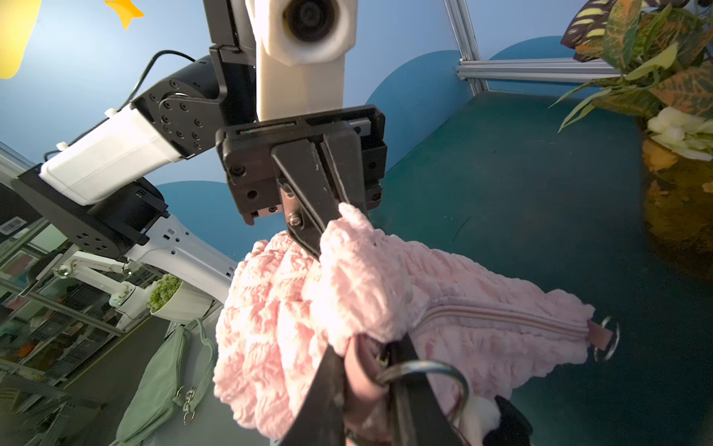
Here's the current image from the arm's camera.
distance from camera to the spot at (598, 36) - 29 cm
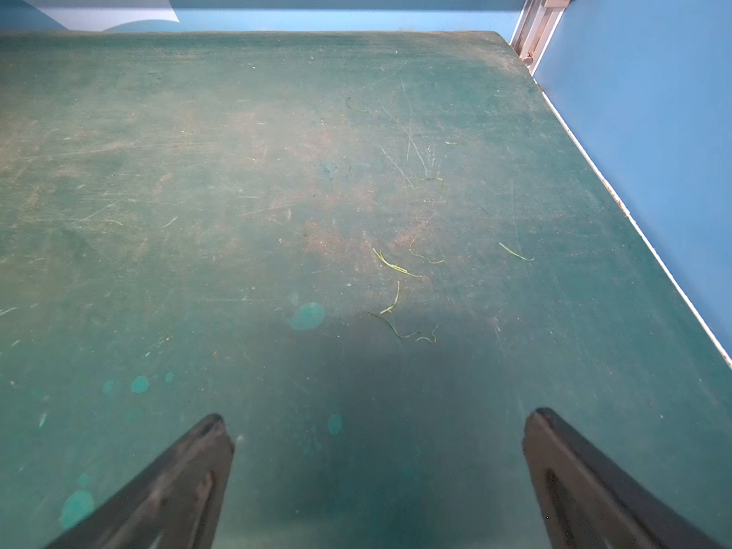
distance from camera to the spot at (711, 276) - 22 cm
